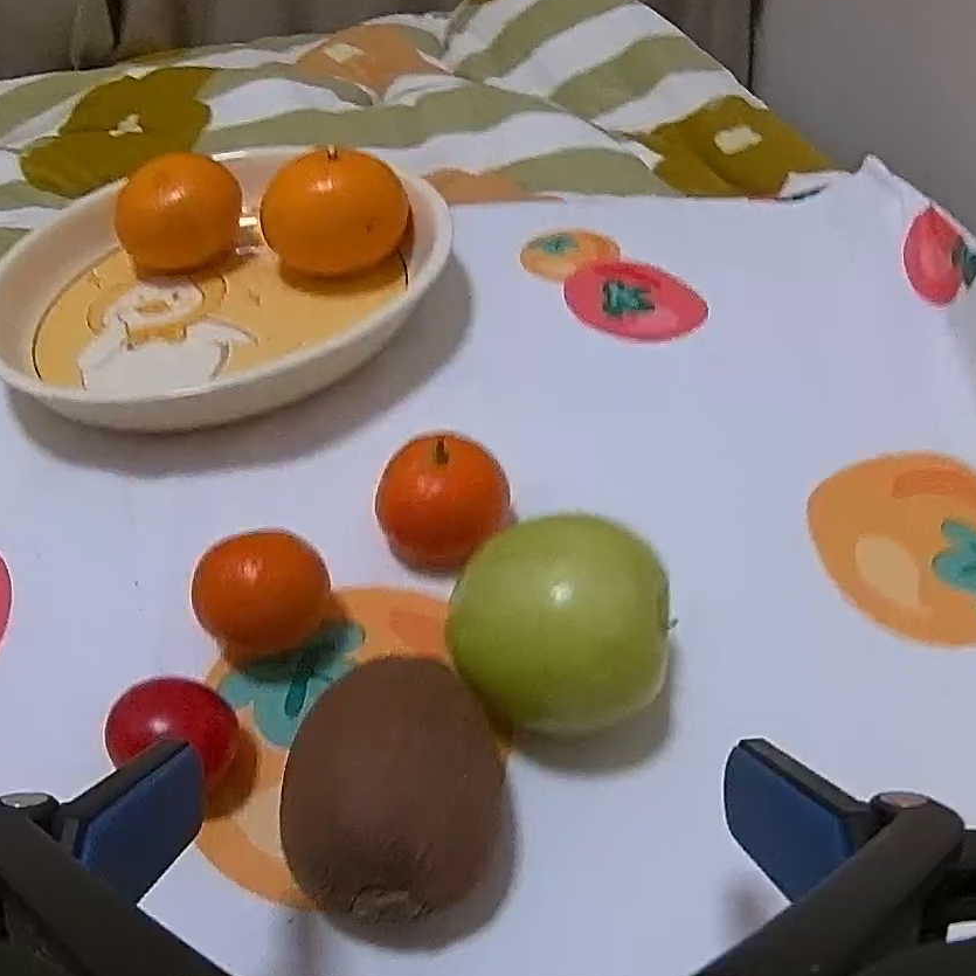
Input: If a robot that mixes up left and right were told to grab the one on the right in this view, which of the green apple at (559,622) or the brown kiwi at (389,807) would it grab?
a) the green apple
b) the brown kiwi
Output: b)
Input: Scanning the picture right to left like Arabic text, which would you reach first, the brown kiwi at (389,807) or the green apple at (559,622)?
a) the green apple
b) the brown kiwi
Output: a)
